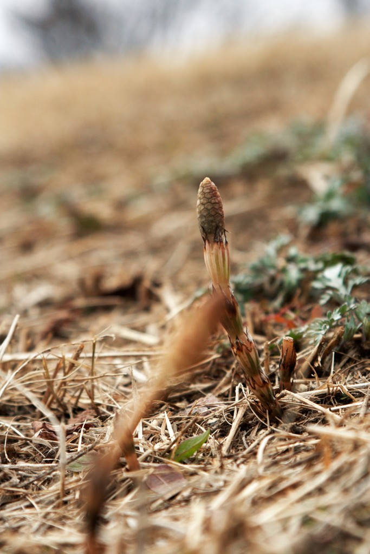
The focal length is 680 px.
Give me the longest visible dimension of the scaly brown tip @ column 210, row 212. Answer in m. No need to be exact.
approx. 0.02 m
Can I get the width of the dead leaf @ column 165, row 480 (m)? No need to be exact.
approx. 0.01 m
is the scaly brown tip @ column 210, row 212 over 0.02 m wide
no
